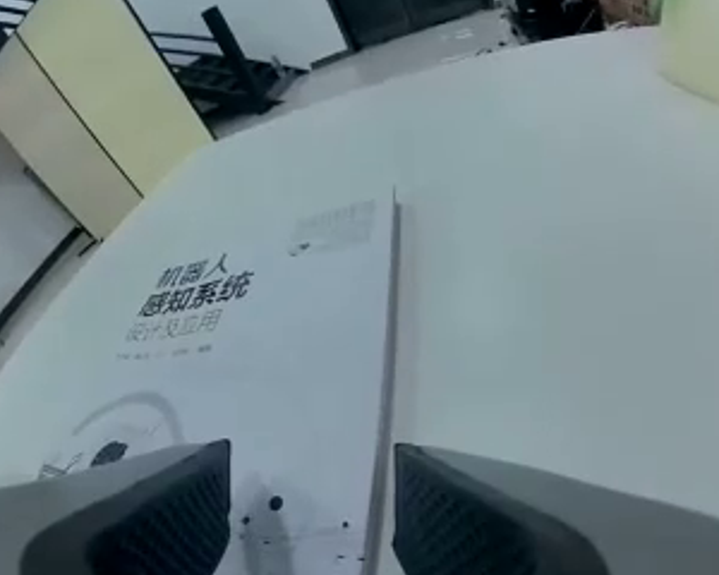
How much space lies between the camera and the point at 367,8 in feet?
12.937

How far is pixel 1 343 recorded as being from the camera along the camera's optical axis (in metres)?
2.437

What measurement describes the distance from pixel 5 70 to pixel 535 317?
10.901 ft

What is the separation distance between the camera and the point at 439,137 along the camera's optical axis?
9.80 inches

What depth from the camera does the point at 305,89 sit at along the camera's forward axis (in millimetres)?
3846

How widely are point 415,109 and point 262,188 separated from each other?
0.504ft

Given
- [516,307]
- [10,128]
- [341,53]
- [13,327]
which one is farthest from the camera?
[341,53]

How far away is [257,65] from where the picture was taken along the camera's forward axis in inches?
168.83

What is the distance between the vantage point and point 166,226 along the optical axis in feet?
1.106

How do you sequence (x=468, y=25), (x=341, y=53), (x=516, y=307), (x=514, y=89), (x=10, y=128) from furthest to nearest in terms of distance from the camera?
(x=341, y=53)
(x=468, y=25)
(x=10, y=128)
(x=514, y=89)
(x=516, y=307)

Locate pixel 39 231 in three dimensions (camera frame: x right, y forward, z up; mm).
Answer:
(-3700, 3222, 643)

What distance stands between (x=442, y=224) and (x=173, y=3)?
19.302ft

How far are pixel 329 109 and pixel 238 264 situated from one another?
0.259 meters

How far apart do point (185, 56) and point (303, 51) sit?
1614mm

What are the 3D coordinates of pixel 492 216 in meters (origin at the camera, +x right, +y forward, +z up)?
(0.067, 0.176, 0.035)

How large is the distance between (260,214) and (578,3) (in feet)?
10.354

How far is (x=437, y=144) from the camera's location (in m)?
0.244

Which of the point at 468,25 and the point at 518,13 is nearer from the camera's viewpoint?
the point at 518,13

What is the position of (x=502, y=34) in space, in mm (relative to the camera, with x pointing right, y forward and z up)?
(1365, 2838, 2288)

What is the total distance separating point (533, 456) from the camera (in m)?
0.102

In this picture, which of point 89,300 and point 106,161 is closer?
point 89,300

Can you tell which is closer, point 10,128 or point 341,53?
point 10,128

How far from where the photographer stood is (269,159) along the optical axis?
0.345 metres
